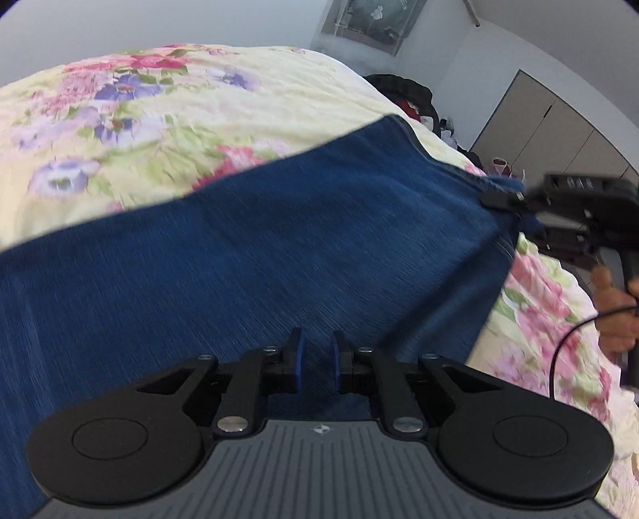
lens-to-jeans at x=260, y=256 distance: 19.6 cm
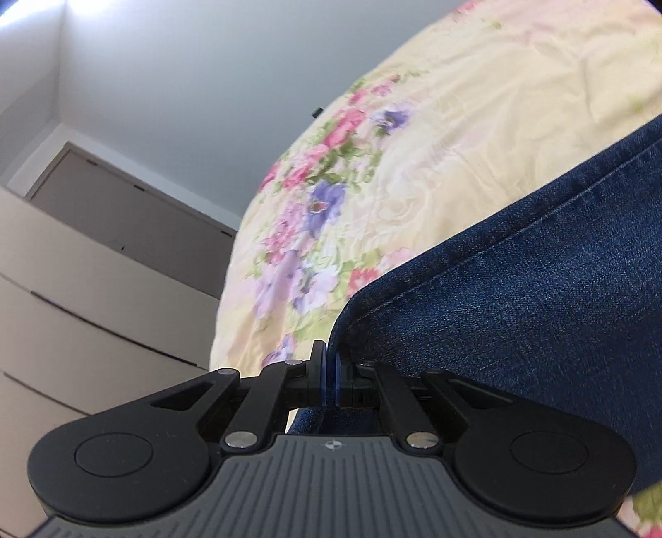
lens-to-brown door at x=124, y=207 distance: 195.9 cm
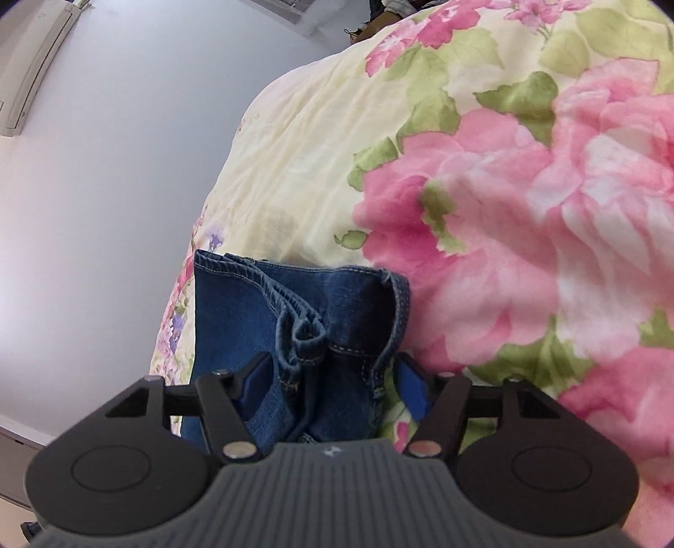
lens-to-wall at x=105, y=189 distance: 136.6 cm
